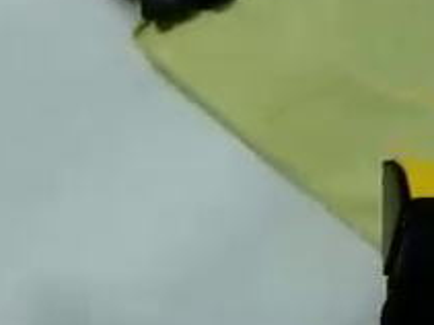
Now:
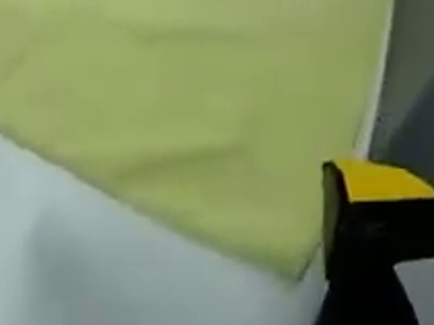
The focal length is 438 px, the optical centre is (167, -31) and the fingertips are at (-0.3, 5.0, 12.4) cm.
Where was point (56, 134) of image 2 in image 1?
[313, 171]
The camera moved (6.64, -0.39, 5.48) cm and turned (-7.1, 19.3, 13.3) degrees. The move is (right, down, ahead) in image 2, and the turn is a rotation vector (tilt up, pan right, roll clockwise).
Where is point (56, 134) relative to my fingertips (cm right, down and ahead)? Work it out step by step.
Match in image 1: (313, 171)
Lens distortion: too large to triangulate
Depth ≈ 16.5 cm
Right of the camera ≈ -4.5 cm
Down from the camera ≈ 6.7 cm
From the fingertips = (right, down, depth) − fingertips = (-4.5, 6.7, 16.5) − (-0.3, 5.0, 12.4) = (-4.2, 1.7, 4.1) cm
Between the fingers? no
